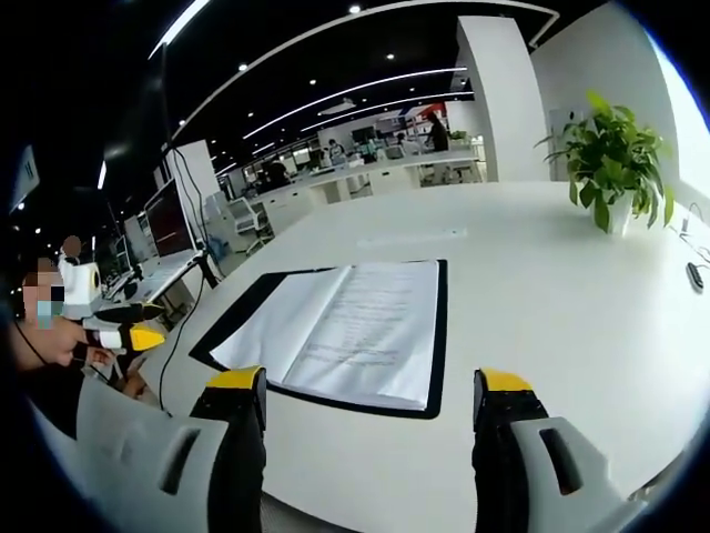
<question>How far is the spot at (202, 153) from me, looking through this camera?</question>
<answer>about 3413 mm</answer>
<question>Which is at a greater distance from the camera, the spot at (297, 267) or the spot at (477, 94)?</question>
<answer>the spot at (477, 94)</answer>
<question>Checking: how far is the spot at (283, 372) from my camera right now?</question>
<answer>about 288 mm</answer>
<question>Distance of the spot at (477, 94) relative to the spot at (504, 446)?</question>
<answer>about 3228 mm</answer>
